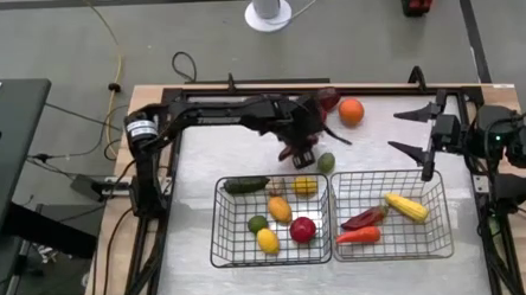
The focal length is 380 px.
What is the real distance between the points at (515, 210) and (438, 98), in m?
0.400
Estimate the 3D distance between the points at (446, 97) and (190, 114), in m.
0.497
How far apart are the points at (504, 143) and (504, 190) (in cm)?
27.2
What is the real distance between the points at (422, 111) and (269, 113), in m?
0.317
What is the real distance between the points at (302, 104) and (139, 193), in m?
0.435
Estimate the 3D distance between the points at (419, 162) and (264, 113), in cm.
33.6
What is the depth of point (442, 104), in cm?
73.9
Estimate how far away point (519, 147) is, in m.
0.697
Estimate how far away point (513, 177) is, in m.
0.901
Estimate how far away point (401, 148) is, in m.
0.754
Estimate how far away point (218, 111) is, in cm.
75.4
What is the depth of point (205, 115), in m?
0.733
